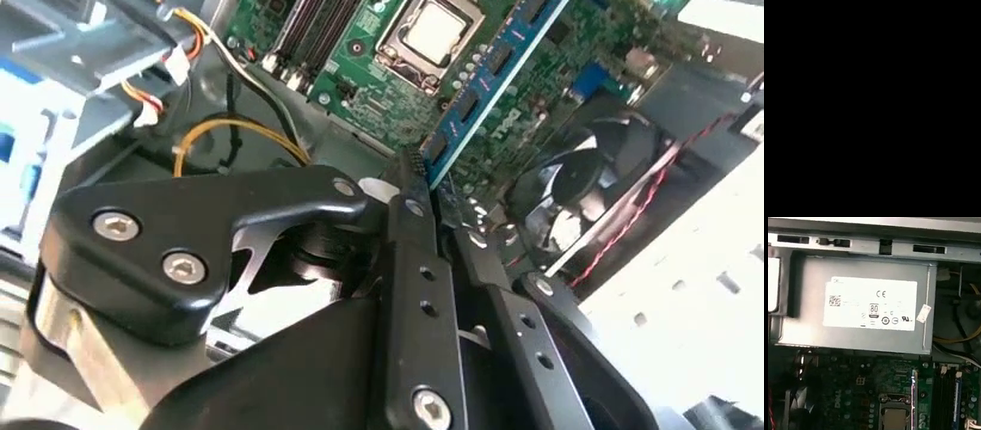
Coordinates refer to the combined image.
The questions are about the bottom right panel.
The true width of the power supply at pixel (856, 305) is 7.8 centimetres.
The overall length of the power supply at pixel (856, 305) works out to 12.2 centimetres.
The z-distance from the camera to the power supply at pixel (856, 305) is 21.2 centimetres.
